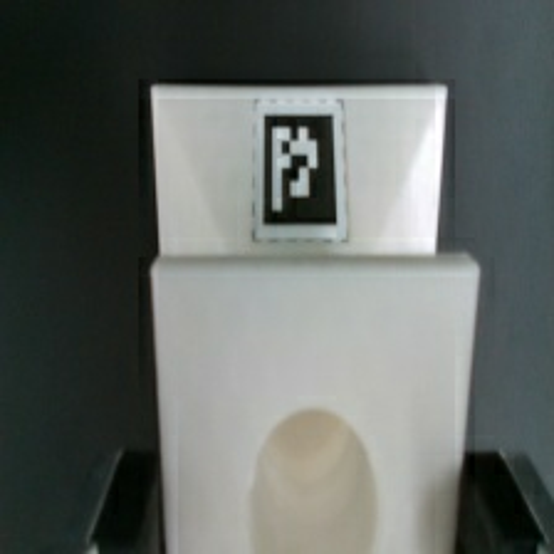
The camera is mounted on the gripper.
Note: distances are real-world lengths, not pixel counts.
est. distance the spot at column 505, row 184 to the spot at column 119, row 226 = 12.8 cm
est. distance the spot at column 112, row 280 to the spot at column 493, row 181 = 12.8 cm
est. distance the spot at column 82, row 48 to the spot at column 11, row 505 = 9.8 cm
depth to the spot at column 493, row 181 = 13.0 cm
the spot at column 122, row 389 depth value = 13.8 cm
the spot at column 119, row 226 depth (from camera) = 12.9 cm
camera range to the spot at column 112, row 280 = 13.2 cm
